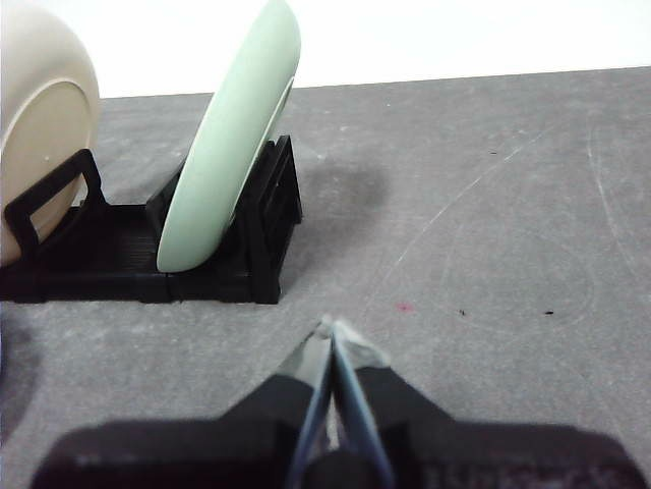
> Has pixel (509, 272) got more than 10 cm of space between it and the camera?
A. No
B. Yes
B
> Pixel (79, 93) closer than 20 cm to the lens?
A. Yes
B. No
B
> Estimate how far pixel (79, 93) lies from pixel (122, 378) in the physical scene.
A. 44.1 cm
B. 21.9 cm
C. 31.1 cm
B
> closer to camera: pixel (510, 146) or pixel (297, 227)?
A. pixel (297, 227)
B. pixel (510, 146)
A
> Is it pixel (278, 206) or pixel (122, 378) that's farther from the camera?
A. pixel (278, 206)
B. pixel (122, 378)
A
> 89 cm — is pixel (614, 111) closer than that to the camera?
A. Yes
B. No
A
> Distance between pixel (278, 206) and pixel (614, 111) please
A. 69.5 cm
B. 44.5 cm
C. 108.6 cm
B
